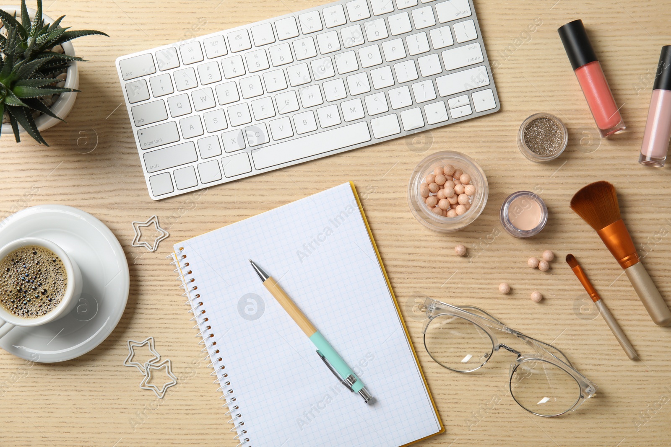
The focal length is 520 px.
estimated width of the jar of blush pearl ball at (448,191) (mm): 61
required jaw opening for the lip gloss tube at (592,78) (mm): 20
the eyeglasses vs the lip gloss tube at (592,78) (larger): eyeglasses
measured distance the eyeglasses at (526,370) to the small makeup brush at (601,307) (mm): 75
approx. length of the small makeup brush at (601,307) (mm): 96
